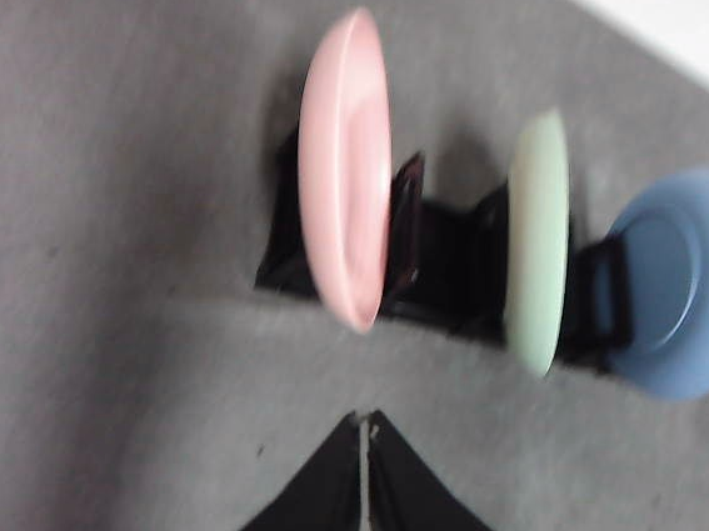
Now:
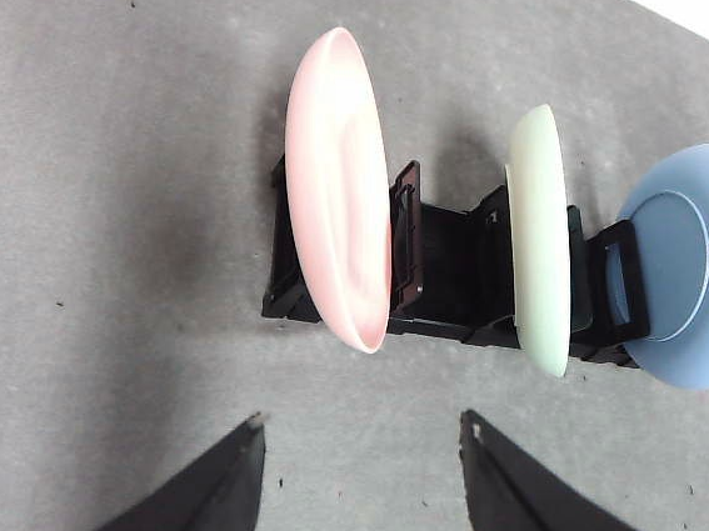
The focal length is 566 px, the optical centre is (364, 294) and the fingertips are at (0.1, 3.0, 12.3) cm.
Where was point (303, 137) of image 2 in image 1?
[318, 116]
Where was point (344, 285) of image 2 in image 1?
[343, 261]
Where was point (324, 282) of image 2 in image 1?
[327, 251]
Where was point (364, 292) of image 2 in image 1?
[359, 274]
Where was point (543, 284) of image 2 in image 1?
[537, 281]
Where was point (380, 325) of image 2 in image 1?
[373, 307]
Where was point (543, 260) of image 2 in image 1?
[539, 257]
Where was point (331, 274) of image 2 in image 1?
[335, 243]
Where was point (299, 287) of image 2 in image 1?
[295, 262]
